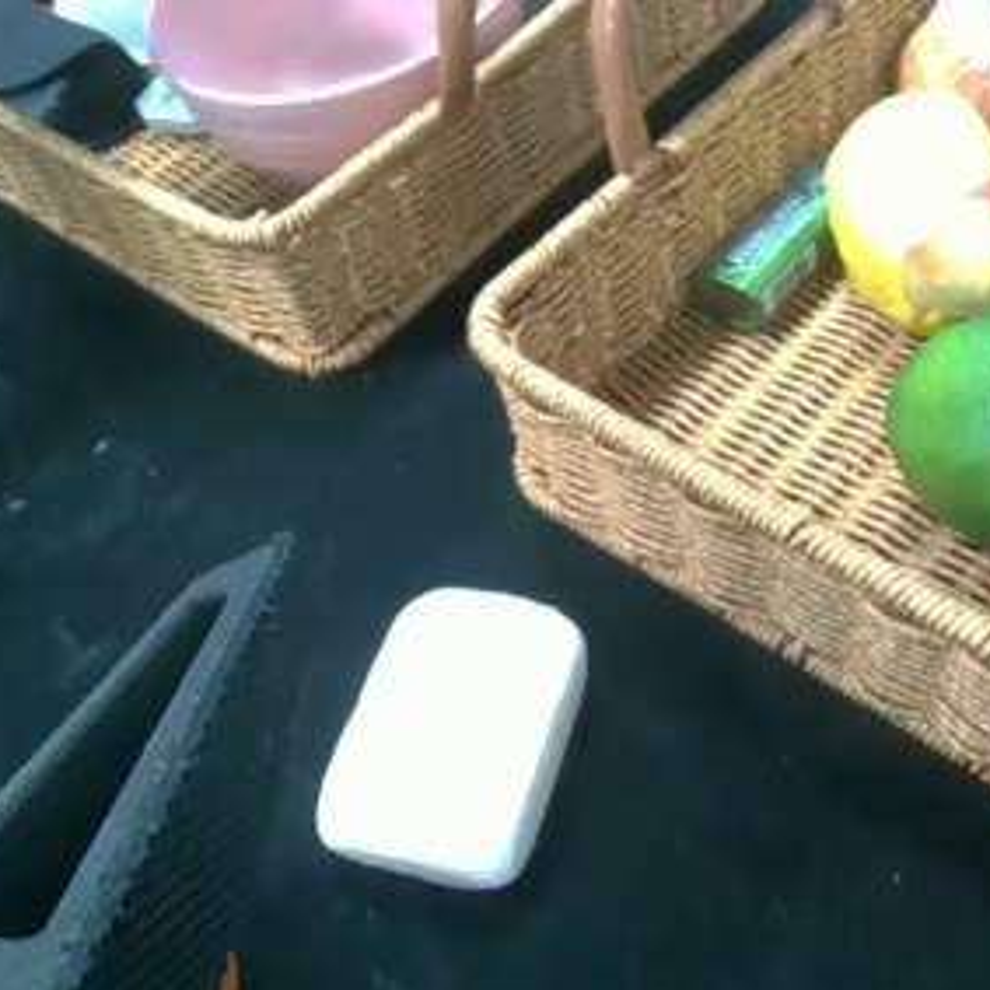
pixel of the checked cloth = not visible
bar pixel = (x=460, y=732)
